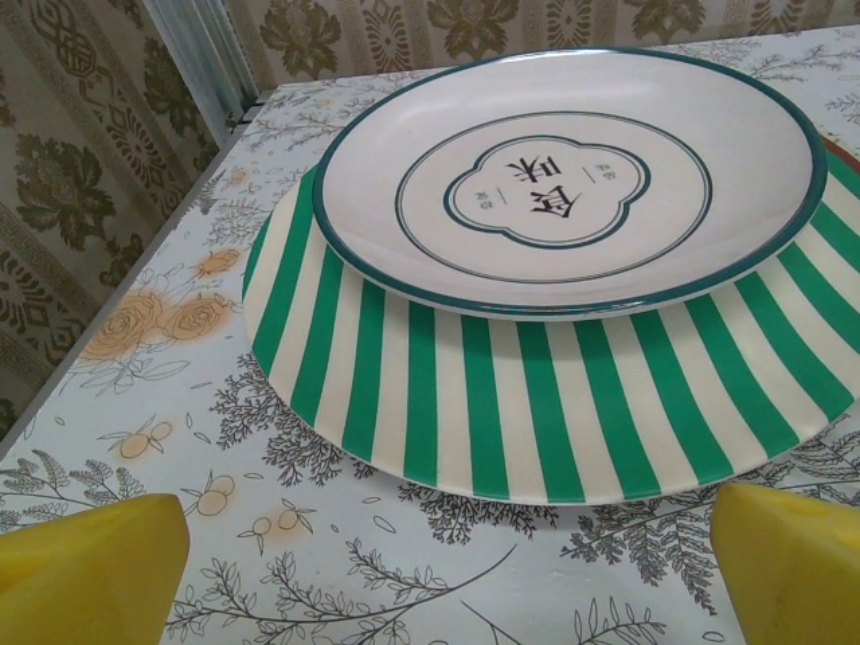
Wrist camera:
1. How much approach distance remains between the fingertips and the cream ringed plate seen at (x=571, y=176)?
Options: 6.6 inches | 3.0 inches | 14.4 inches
6.6 inches
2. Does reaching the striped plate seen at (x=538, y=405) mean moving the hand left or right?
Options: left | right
right
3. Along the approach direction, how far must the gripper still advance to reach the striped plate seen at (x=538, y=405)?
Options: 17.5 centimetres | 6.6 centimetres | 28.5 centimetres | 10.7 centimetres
6.6 centimetres
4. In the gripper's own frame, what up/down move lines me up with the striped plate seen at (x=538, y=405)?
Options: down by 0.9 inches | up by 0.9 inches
down by 0.9 inches
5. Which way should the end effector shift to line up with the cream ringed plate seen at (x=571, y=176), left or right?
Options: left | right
right
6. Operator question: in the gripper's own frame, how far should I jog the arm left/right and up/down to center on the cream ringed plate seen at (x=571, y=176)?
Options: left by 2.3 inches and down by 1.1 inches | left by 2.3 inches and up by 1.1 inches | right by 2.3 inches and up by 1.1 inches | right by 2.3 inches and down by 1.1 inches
right by 2.3 inches and up by 1.1 inches
